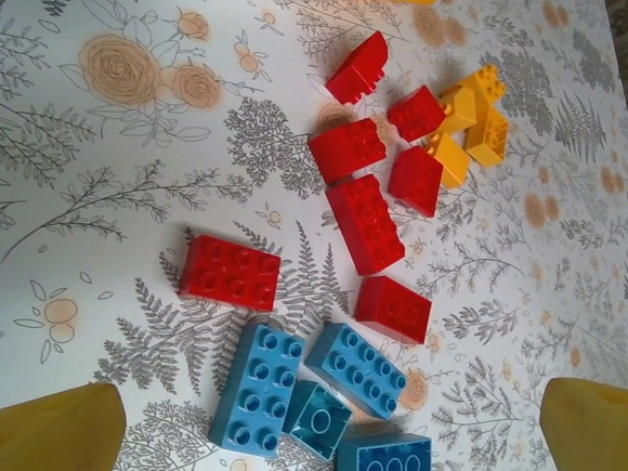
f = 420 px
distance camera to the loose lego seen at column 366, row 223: 0.283 m.
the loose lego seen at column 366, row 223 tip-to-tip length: 0.064 m.
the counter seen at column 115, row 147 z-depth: 0.217 m.
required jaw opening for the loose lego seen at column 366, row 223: 0.036 m.
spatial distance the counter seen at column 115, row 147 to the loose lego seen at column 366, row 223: 0.156 m.
